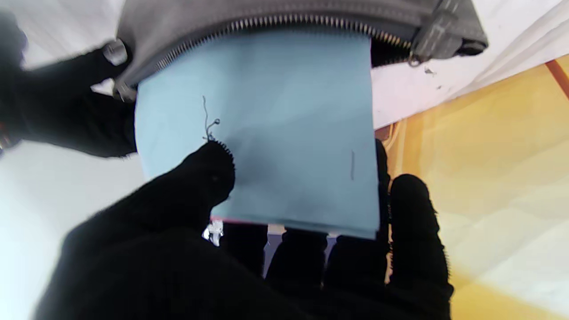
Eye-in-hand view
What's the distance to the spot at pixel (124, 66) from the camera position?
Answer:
0.172m
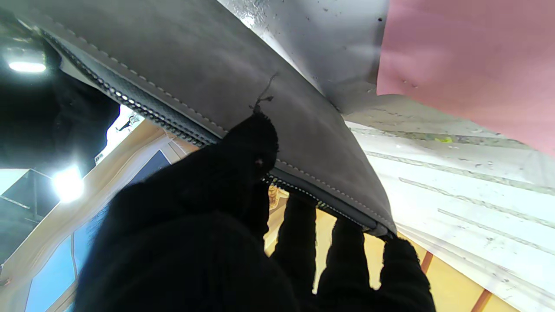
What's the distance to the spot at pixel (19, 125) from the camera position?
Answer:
0.114m
